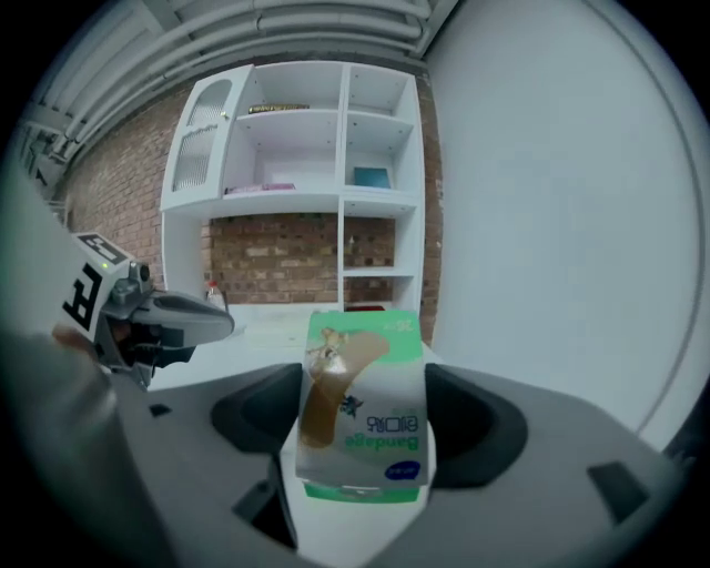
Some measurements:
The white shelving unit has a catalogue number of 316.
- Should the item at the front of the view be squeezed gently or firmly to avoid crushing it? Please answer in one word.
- Gently
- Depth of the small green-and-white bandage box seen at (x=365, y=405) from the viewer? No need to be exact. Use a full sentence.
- In this image, the depth of the small green-and-white bandage box seen at (x=365, y=405) is roughly 74 millimetres.
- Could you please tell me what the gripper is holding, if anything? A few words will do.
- A green-and-white bandage box
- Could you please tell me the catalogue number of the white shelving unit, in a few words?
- Catalogue number 316
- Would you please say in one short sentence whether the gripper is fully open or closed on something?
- The gripper is closed on an object.
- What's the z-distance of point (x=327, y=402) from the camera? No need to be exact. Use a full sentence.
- In camera coordinates, point (x=327, y=402) has a depth of 76 millimetres.
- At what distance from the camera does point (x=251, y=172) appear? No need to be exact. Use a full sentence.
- Point (x=251, y=172) is at a depth of 612 millimetres.
